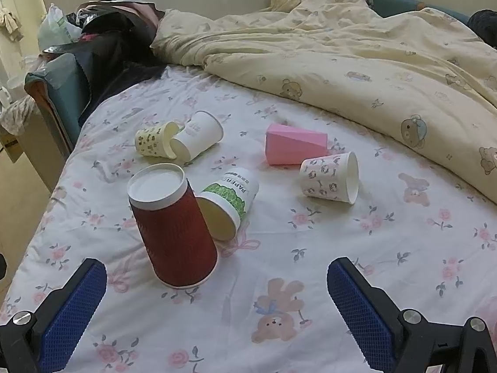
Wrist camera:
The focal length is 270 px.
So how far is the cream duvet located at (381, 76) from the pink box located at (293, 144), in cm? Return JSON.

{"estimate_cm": 29.3}

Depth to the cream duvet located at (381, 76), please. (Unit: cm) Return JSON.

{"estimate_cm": 46.5}

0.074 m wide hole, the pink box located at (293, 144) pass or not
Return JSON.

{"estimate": true}

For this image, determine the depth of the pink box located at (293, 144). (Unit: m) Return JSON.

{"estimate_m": 0.404}

